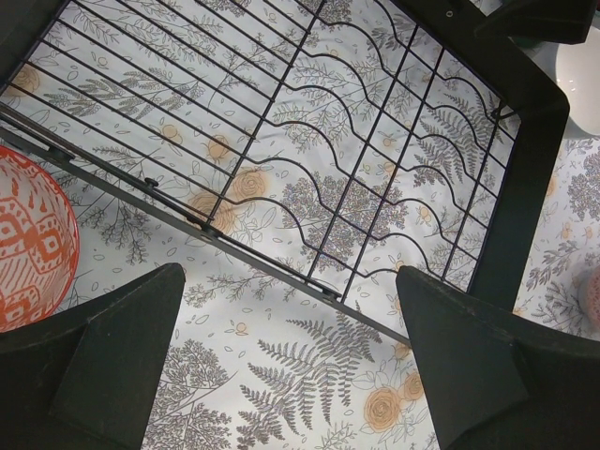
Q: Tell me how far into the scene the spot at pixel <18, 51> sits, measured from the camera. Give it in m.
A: I'd estimate 0.237 m.
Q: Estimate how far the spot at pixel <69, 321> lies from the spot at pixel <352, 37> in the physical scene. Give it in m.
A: It comes to 0.350 m.
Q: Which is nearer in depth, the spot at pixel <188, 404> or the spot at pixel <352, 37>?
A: The closer one is the spot at pixel <188, 404>.
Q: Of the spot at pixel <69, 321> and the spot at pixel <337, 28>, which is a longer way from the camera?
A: The spot at pixel <337, 28>, it's more distant.
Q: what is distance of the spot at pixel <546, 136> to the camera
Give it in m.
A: I'd estimate 0.362 m.
